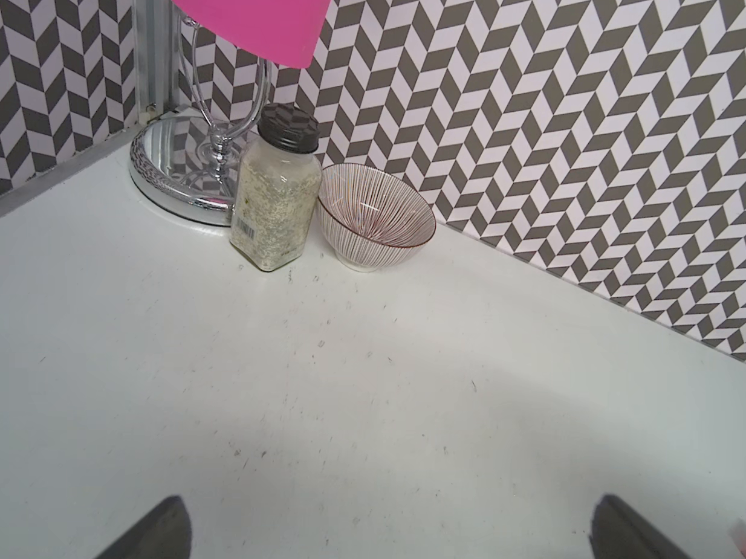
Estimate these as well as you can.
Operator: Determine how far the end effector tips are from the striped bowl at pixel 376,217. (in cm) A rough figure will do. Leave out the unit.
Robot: 34
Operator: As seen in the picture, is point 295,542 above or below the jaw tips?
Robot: below
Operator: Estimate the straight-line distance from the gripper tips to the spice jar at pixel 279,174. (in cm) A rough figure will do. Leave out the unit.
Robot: 24
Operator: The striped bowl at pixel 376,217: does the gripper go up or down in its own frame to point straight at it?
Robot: down
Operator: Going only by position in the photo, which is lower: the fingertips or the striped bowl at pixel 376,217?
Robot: the fingertips
